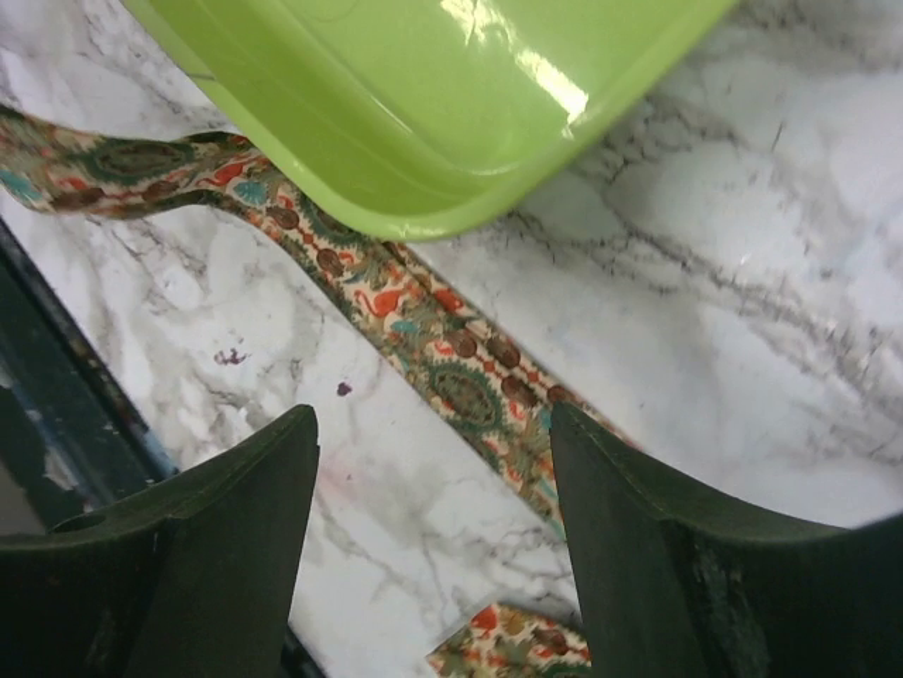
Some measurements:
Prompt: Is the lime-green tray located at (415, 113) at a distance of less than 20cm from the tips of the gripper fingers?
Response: Yes

